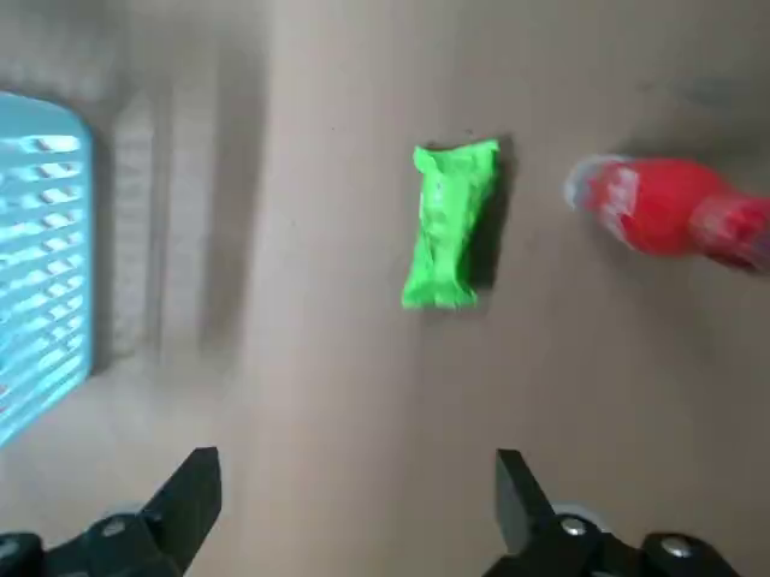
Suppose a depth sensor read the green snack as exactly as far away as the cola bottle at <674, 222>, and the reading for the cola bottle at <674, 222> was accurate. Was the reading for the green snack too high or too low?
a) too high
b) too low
b)

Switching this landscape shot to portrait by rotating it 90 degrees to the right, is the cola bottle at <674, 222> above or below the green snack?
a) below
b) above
a)

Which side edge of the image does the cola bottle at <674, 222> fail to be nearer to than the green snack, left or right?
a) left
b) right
a)

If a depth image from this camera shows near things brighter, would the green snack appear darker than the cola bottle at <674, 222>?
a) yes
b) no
a)

